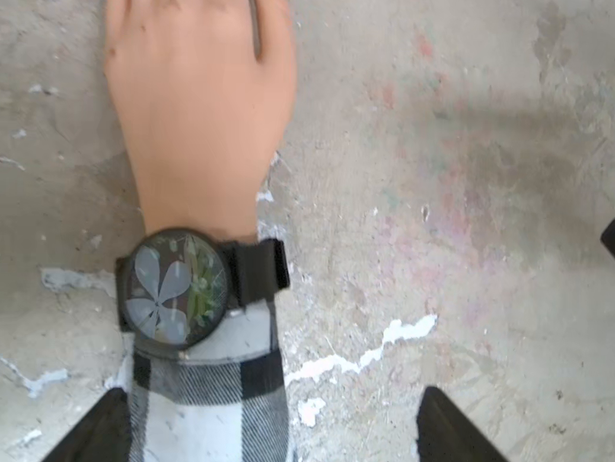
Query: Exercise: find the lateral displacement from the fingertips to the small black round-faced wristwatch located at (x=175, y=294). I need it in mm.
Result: Left 37mm
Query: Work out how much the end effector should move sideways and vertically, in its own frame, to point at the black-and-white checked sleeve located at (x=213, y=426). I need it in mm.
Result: Left 24mm / down 52mm
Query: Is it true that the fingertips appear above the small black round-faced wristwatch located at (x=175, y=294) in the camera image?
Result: No
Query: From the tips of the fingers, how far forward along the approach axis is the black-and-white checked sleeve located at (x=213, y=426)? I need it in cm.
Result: 3.1cm
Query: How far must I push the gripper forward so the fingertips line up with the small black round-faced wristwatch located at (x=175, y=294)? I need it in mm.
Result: 48mm
